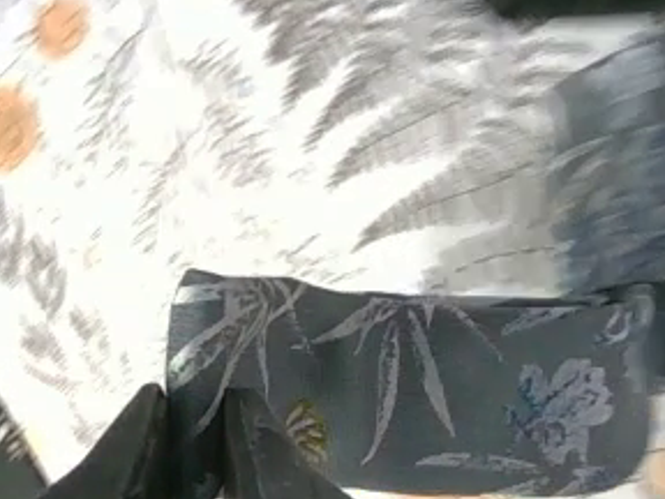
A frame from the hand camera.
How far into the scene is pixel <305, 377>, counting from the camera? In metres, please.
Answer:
0.161 metres
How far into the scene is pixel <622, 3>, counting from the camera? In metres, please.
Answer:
0.090 metres
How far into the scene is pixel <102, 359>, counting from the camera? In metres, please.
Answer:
0.303 metres
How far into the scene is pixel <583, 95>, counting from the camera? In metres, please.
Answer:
0.245 metres
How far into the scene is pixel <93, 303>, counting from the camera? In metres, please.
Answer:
0.305 metres
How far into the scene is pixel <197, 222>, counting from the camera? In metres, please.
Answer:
0.290 metres
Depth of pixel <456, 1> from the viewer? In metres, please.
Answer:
0.258 metres
